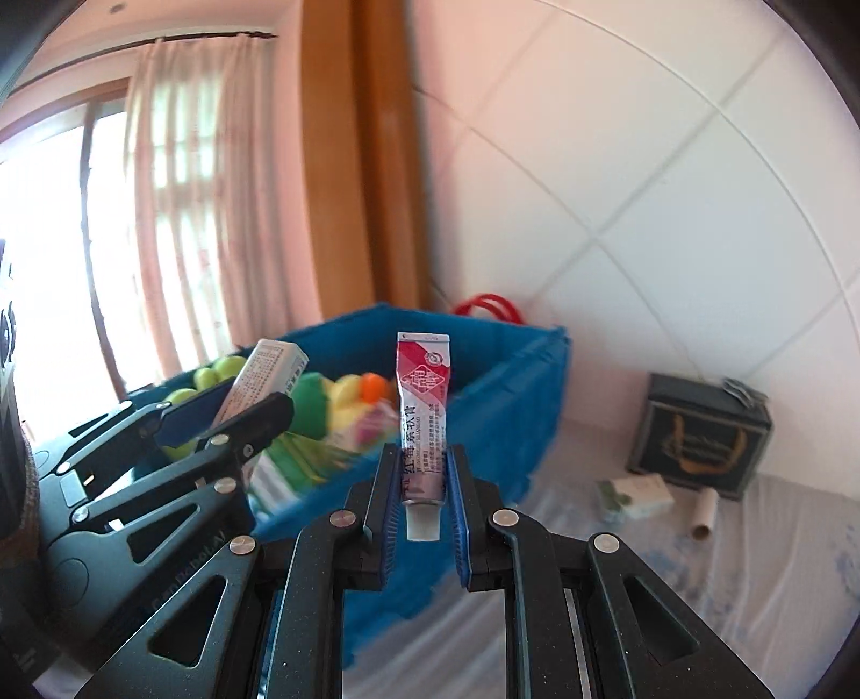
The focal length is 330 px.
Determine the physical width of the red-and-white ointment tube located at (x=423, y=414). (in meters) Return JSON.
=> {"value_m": 0.017}
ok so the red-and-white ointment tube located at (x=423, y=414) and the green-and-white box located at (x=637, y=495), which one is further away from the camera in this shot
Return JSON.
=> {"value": "green-and-white box"}
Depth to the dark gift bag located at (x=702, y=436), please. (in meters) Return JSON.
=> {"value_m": 0.406}
